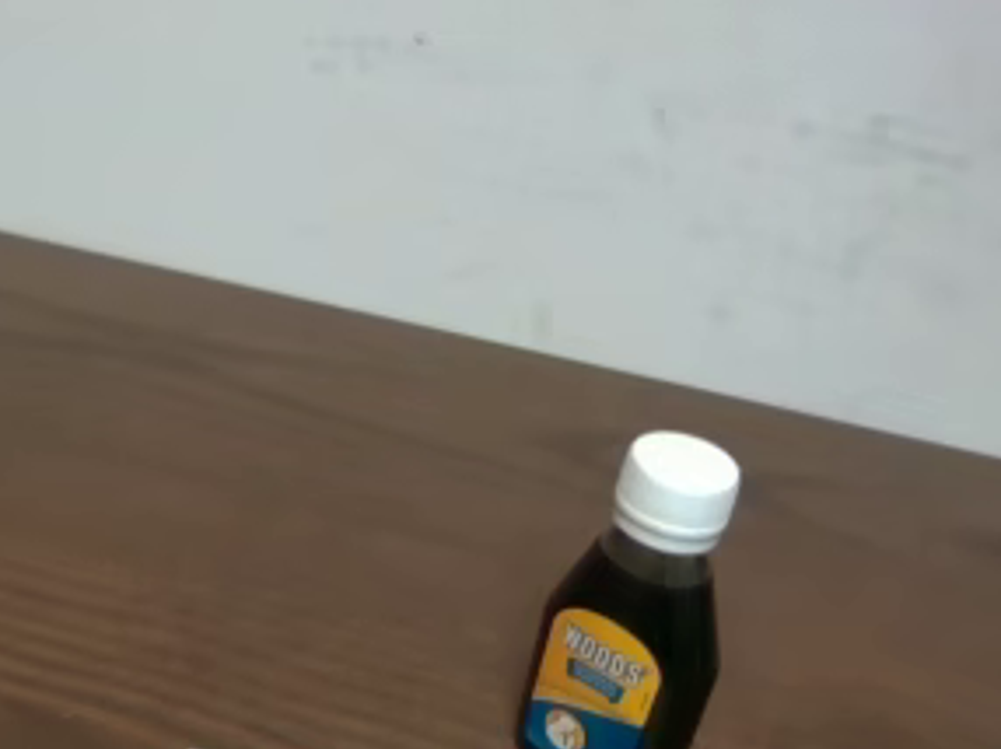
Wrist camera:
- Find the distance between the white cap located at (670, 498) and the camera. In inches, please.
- ~11.4 in
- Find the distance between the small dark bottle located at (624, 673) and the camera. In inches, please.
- ~12.4 in
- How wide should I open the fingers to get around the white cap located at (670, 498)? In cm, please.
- ~3.0 cm
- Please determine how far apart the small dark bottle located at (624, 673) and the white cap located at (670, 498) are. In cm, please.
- ~5.5 cm
